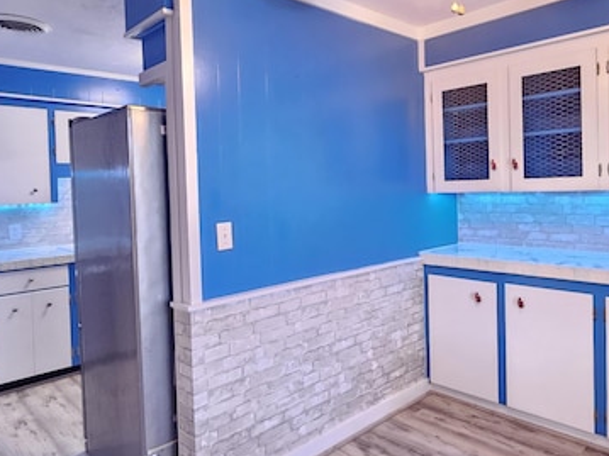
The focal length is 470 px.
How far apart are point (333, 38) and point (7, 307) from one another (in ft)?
9.78

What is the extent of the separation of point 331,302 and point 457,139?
1.43 meters

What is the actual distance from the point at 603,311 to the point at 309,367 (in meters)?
1.56

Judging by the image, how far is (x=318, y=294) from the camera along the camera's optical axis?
2585 millimetres

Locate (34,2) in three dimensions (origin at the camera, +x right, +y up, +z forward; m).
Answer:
(-1.47, 1.26, 2.71)

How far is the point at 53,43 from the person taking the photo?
3.44 metres

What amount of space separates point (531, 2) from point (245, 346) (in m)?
2.48

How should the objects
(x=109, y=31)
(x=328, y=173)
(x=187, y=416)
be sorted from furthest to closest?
(x=109, y=31) > (x=328, y=173) > (x=187, y=416)

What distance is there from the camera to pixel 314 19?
8.29 ft

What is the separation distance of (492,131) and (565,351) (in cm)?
137

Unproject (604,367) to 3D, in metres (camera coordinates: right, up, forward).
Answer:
(1.56, -0.72, 2.31)

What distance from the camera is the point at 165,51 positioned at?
2.16 m

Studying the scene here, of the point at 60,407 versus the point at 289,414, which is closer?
the point at 289,414

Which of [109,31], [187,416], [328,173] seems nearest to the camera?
[187,416]

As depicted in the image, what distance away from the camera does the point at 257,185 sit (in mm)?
2321

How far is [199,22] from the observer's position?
210cm

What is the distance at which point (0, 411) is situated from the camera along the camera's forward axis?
3.44 metres

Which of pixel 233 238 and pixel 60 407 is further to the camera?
pixel 60 407

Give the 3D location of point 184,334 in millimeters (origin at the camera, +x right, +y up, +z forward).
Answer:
(-516, -464, 2181)

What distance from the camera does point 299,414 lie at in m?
2.52

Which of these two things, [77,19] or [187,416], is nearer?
[187,416]

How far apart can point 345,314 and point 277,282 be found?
53 centimetres

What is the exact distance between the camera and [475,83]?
292 cm
